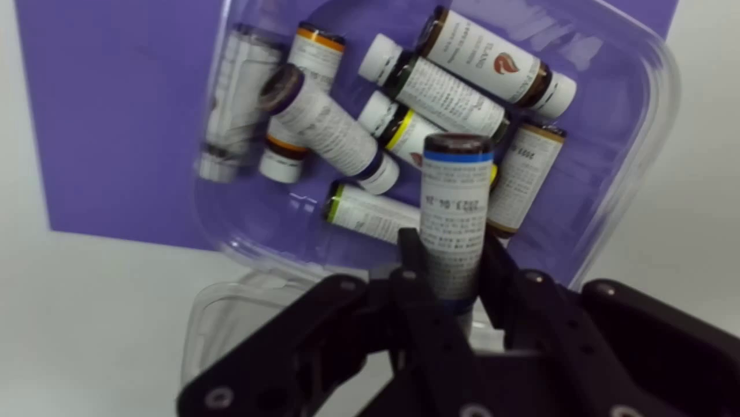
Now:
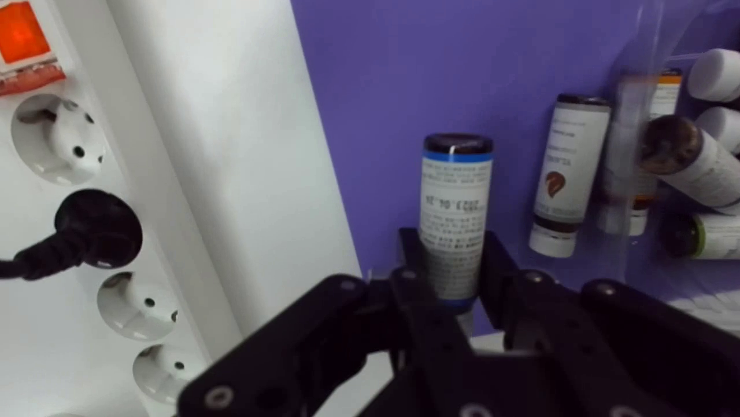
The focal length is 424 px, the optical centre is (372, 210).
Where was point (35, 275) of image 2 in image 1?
out of view
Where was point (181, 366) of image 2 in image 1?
out of view
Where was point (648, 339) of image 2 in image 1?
on the gripper
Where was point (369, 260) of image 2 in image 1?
[46, 132]
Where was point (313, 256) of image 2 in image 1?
out of view
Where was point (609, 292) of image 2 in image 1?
on the gripper
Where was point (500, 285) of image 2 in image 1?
on the gripper
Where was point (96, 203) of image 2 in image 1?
out of view
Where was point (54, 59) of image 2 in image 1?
out of view
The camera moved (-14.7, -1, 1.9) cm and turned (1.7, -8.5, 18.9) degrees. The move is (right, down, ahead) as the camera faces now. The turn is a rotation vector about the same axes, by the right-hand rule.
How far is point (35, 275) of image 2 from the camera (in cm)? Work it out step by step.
Match in image 1: out of view, so can't triangulate
Estimated depth ~ 15.9 cm
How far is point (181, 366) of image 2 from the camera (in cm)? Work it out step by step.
Match in image 1: out of view, so can't triangulate
Estimated depth ~ 24.0 cm
